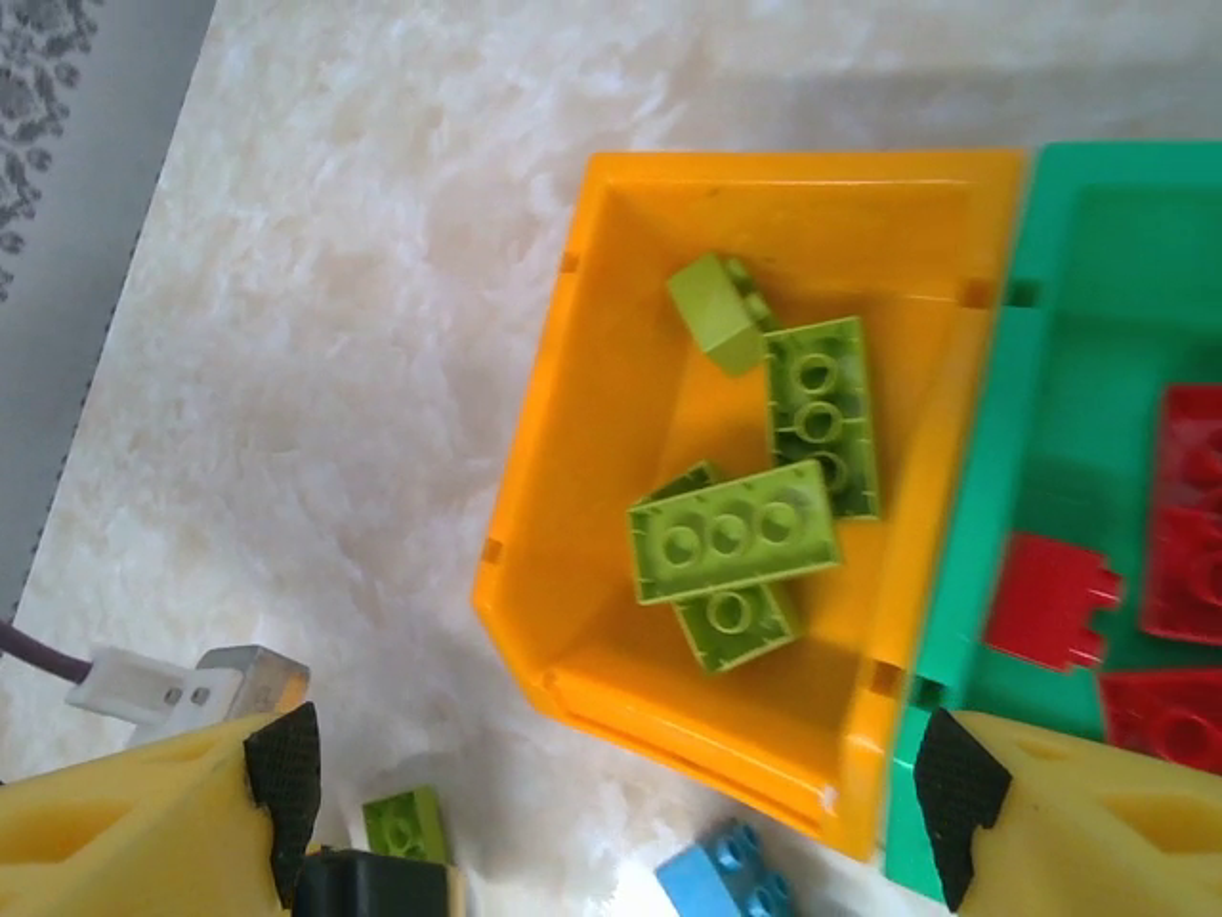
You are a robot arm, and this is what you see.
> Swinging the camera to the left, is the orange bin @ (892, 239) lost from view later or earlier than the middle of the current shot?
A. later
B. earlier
B
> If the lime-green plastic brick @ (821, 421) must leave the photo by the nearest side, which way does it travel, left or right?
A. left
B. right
B
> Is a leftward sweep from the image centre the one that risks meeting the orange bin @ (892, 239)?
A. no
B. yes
A
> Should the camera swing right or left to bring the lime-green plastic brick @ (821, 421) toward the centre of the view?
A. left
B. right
B
